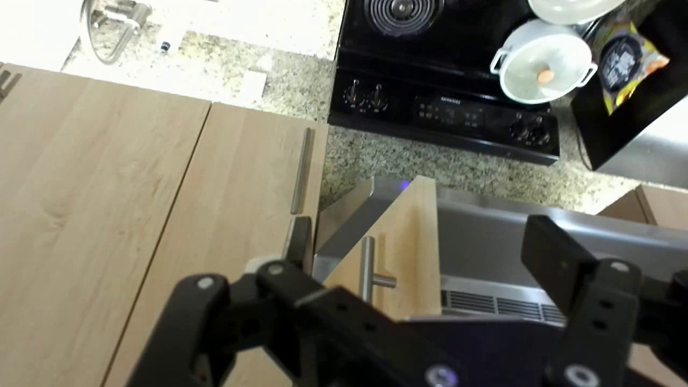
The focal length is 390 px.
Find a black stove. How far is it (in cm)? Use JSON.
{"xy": [416, 92], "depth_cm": 122.6}
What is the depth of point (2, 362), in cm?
51.5
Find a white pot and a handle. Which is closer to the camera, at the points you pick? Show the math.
White pot: pixel (543, 50), depth ≈ 109.3 cm
Handle: pixel (307, 133), depth ≈ 82.6 cm
Compare the depths: 82.6 < 109.3
Answer: handle
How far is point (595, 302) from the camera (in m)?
0.094
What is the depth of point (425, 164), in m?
1.202
